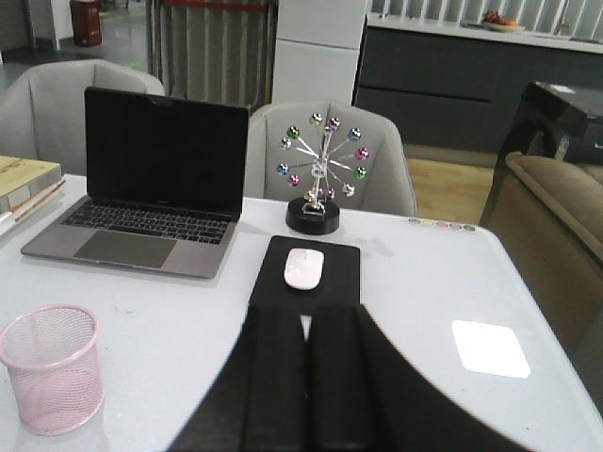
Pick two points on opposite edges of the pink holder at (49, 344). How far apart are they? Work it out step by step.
True span ≈ 12.7 cm
Edges: (46, 306), (56, 434)
Apparent span = √((56 - 46)² + (434 - 306)²) = 128 px
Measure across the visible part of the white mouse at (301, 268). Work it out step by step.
True span ≈ 5.7 cm
Edges: (286, 265), (321, 272)
Apparent span = √((321 - 286)² + (272 - 265)²) = 36 px
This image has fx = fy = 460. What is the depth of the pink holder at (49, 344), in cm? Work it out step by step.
Depth = focal length × true span / apparent span = 460 × 12.7 / 128 = 45.6 cm
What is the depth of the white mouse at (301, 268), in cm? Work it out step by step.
Depth = focal length × true span / apparent span = 460 × 5.7 / 36 = 72.8 cm
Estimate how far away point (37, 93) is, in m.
1.20
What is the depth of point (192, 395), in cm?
53.0
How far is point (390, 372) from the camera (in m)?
0.09
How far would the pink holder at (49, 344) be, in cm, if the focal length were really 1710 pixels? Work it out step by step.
Depth = focal length × true span / apparent span = 1710 × 12.7 / 128 = 169.7 cm
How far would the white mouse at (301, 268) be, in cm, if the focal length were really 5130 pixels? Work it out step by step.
Depth = focal length × true span / apparent span = 5130 × 5.7 / 36 = 812.2 cm
